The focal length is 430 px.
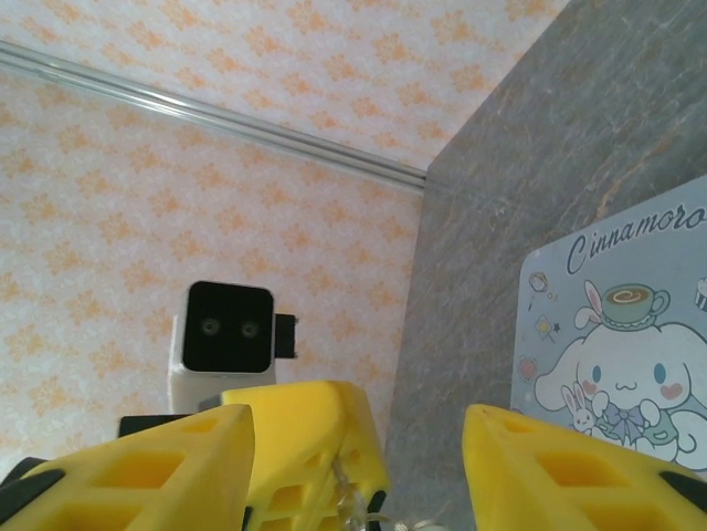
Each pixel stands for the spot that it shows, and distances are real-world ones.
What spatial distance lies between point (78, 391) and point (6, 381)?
102 mm

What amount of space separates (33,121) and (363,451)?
0.913 m

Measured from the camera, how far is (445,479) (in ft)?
1.569

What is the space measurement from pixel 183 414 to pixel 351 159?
0.737 metres

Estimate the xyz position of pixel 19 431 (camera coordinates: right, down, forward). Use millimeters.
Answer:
(-507, 254, 641)

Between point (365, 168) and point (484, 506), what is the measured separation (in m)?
0.832

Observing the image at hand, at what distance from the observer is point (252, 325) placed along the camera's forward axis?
0.668 feet

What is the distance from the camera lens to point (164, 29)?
2.176ft

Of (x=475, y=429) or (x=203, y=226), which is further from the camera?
(x=203, y=226)

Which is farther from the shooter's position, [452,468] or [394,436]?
[394,436]

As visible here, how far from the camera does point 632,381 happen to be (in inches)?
7.54

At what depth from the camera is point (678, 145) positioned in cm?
28.9

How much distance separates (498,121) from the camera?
0.581 meters

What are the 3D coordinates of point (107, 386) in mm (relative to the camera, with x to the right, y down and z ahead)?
(-399, 199, 683)

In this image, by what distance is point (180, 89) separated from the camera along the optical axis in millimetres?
796

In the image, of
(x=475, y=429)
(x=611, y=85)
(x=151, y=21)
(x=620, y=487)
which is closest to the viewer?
(x=620, y=487)

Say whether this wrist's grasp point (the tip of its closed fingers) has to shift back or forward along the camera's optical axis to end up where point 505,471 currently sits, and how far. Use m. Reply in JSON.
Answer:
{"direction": "back", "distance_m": 0.024}

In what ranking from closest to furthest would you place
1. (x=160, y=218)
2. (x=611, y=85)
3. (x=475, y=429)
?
1. (x=475, y=429)
2. (x=611, y=85)
3. (x=160, y=218)

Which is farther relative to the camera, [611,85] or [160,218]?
[160,218]

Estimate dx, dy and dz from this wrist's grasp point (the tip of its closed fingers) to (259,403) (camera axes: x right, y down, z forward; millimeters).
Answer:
(-29, 5, 30)

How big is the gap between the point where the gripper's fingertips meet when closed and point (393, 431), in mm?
624

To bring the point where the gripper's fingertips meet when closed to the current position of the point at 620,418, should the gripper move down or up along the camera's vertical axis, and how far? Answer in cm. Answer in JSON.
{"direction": "down", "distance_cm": 3.5}

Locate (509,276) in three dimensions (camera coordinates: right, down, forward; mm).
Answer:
(161, 15, 457)

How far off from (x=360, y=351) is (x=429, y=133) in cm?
41.5

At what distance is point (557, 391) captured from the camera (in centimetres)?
23.6

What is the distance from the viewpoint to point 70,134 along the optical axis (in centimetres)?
76.9

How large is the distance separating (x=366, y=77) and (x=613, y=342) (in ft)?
1.930
